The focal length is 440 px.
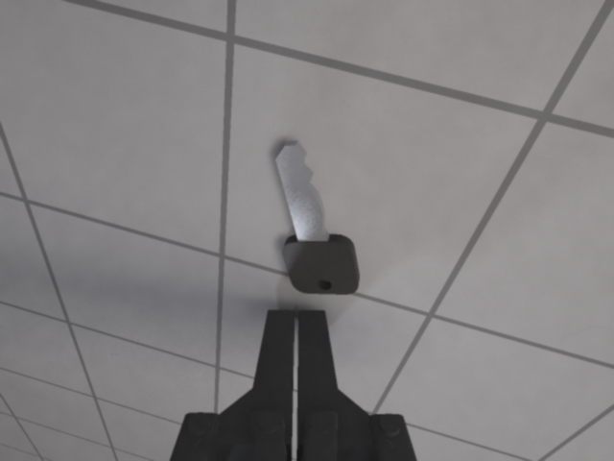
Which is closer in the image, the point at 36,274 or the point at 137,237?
the point at 137,237

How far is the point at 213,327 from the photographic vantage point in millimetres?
145

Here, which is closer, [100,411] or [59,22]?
[59,22]

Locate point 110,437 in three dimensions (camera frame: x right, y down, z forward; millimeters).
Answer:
(-105, 111, 233)

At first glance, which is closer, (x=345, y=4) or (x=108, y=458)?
(x=345, y=4)

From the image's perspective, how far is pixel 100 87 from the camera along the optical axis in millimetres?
95

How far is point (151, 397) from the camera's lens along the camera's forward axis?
190 millimetres

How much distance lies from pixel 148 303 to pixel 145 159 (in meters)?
0.058

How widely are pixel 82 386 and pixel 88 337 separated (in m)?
0.047

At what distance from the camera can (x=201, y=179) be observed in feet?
0.345

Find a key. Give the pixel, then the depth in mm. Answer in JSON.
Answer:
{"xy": [312, 237], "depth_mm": 106}

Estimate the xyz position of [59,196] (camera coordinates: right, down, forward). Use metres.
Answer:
(-0.069, -0.009, 0.121)

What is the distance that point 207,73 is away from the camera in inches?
3.44

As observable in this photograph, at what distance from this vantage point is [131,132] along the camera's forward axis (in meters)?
0.101

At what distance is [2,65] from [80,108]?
0.060ft

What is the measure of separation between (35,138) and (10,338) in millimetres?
117

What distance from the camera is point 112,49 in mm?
89

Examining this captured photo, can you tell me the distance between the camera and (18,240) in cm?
13.8
